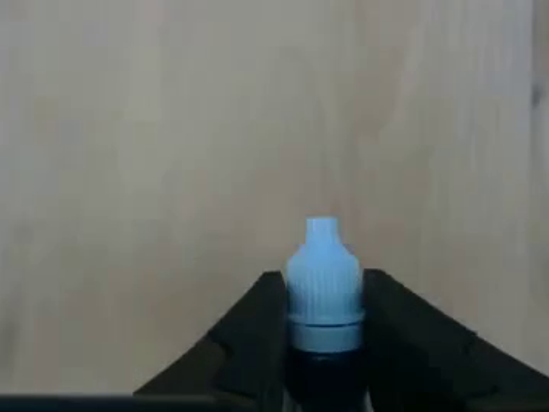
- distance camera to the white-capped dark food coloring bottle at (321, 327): 0.089m
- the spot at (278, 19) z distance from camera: 0.138m
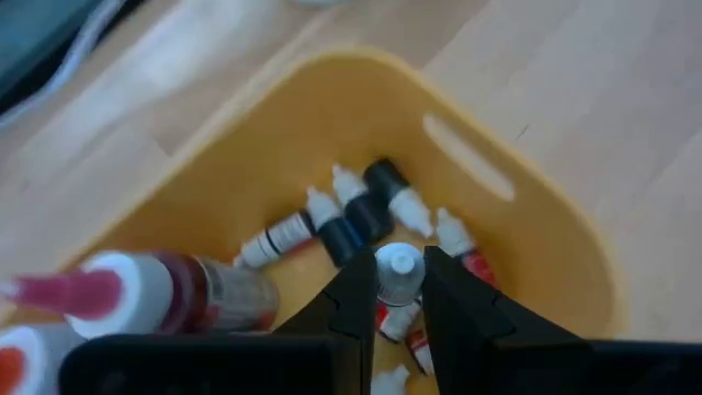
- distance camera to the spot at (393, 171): 0.192m
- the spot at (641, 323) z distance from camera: 0.167m
